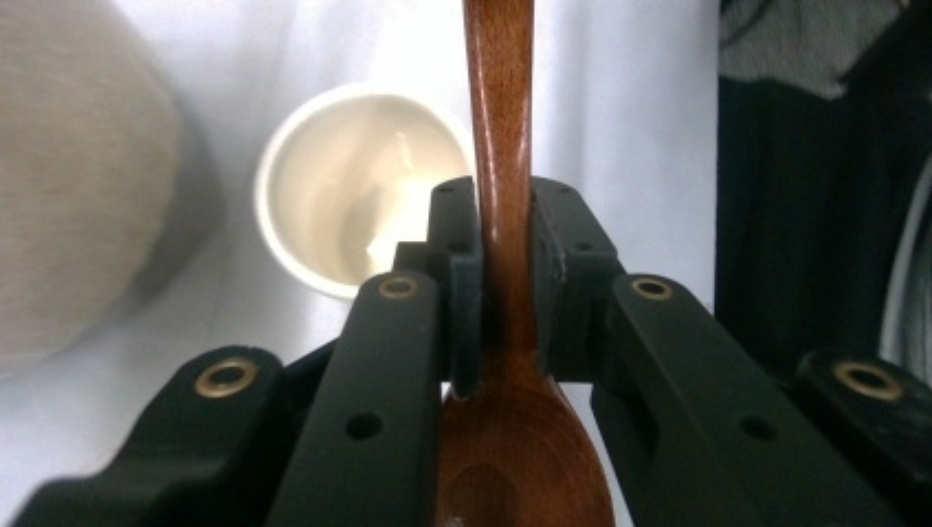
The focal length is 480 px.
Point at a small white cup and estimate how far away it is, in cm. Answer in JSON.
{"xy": [368, 148], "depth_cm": 16.1}
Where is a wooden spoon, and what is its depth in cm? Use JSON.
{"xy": [522, 477], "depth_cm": 9.6}
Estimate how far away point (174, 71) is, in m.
0.217
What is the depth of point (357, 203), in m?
0.183
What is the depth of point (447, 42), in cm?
22.0
